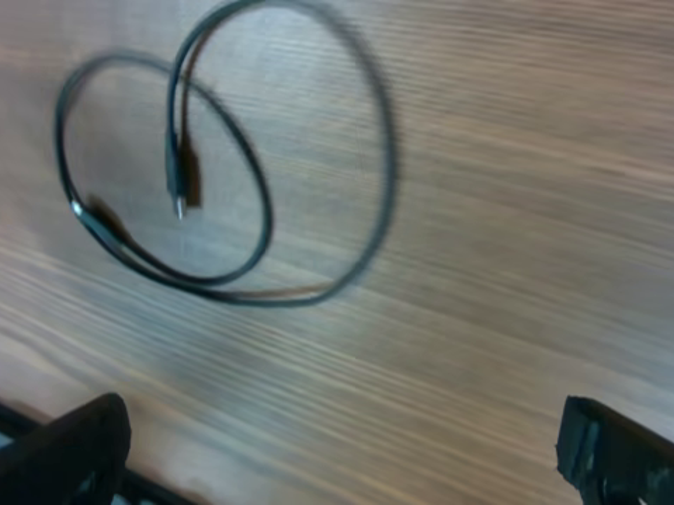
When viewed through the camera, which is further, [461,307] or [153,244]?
[153,244]

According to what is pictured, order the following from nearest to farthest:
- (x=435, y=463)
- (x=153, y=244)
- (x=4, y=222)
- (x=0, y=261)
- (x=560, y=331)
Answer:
(x=560, y=331) → (x=435, y=463) → (x=153, y=244) → (x=4, y=222) → (x=0, y=261)

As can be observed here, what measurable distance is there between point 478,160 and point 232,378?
0.224 m

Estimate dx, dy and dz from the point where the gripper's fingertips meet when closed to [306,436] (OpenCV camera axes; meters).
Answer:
(-0.023, 0.093, 0.220)

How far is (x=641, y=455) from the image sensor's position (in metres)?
0.069

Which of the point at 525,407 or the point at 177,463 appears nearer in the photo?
the point at 525,407

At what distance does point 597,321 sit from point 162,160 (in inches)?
9.73

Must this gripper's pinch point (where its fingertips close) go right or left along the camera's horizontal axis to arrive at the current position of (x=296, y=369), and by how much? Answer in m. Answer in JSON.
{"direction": "left", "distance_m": 0.028}

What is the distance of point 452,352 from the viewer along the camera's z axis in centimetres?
24.2

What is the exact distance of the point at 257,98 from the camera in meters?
0.230

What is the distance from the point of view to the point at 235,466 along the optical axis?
0.364 metres

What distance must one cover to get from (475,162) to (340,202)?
0.070 m

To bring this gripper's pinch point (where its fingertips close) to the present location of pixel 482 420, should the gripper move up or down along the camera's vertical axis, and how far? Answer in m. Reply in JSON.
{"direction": "down", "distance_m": 0.059}

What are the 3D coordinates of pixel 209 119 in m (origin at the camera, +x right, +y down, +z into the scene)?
(-0.068, -0.071, 0.246)

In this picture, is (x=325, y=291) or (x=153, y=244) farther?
(x=153, y=244)

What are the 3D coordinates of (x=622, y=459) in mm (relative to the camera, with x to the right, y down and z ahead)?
(48, 35, 74)

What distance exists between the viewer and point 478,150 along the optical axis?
19.6 cm

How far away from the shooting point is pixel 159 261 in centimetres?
30.5

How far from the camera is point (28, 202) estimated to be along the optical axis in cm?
33.6

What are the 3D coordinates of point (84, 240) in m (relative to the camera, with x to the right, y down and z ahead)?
(-0.179, -0.009, 0.328)

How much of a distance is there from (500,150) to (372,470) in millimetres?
224

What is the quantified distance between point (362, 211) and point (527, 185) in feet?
0.257

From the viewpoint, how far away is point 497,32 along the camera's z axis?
0.176 metres

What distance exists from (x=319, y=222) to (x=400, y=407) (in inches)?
4.80

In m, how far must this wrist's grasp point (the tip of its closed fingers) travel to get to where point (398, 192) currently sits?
0.142

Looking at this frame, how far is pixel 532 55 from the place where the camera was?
0.174 m

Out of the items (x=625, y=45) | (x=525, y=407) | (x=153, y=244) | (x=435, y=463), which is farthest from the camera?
(x=153, y=244)
